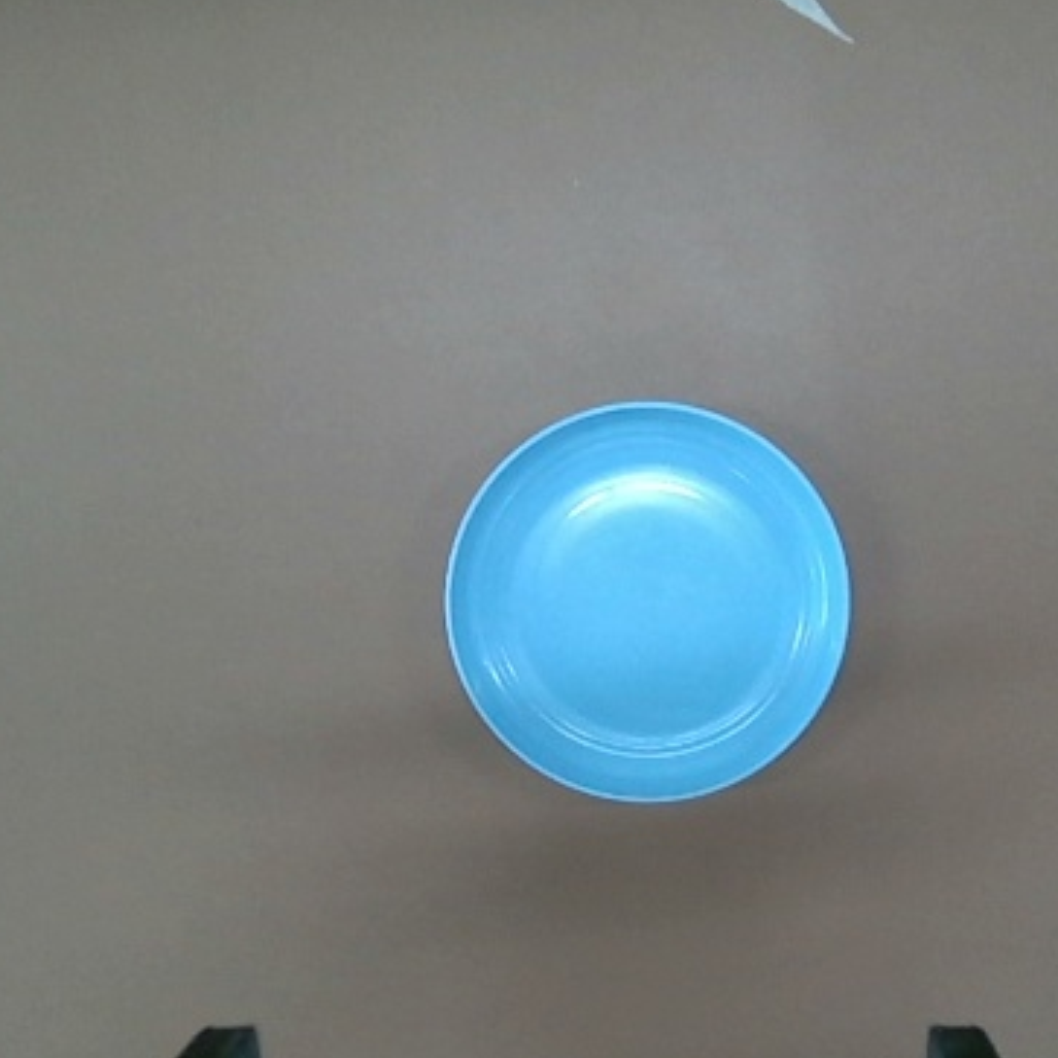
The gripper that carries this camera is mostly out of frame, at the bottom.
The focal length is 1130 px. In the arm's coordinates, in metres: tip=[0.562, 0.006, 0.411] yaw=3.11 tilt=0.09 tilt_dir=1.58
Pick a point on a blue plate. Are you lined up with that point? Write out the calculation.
Blue plate: at (648, 604)
Spot straight below the gripper: (644, 603)
Gap right in the image ≈ 0.002 m
Gap up in the image ≈ -0.001 m
Image right, in the arm's axes = (cos(yaw), sin(yaw)) = (cos(3.11), sin(3.11)) = (-1.000, 0.032)
Image up, in the arm's axes = (-sin(yaw), cos(yaw)) = (-0.032, -1.000)
Move = gap right × image right + gap up × image up = 0.002 × (-1.000, 0.032) + (-0.001) × (-0.032, -1.000) = (-0.002, 0.001) m
New position = tip + move = (0.562, 0.006) + (-0.002, 0.001) = (0.560, 0.007) m
Distance to move = √((-0.002)² + 0.001²) = 0.002 m
Lined up (within 0.02 m)? 0.002 < 0.02, so yes
